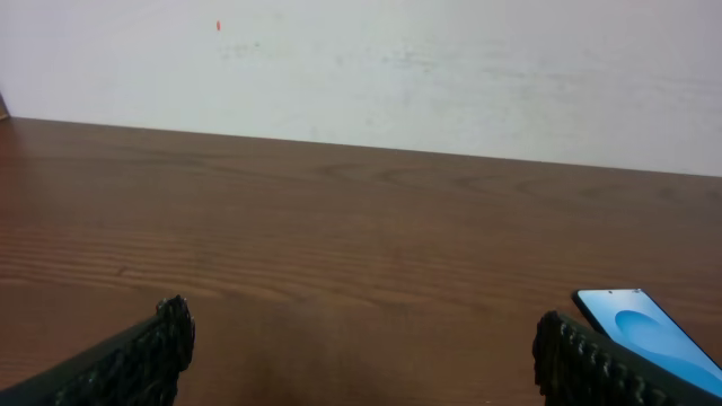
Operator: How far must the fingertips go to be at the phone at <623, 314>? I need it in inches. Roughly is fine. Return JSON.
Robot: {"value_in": 13}
